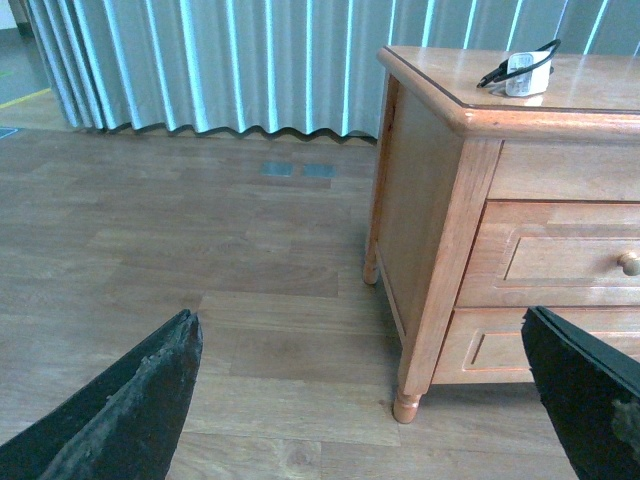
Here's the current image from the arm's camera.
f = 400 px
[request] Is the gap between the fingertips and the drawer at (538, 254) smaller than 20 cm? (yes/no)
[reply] No
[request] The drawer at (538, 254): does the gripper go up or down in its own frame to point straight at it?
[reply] Down
